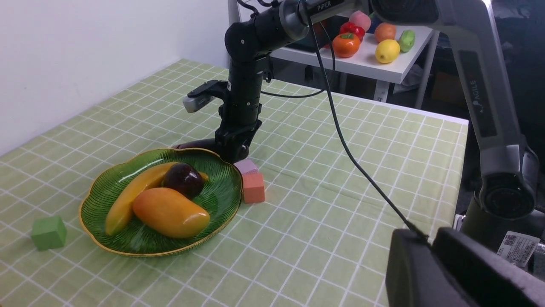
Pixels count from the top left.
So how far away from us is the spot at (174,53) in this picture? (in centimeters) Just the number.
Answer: 104.5
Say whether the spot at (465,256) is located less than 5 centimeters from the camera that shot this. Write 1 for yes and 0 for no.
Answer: 0
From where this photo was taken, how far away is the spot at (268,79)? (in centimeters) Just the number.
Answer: 60.4
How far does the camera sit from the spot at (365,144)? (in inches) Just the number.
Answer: 29.5
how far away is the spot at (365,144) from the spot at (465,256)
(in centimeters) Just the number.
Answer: 66.5
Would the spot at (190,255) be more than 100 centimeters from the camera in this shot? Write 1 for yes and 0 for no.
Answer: 0
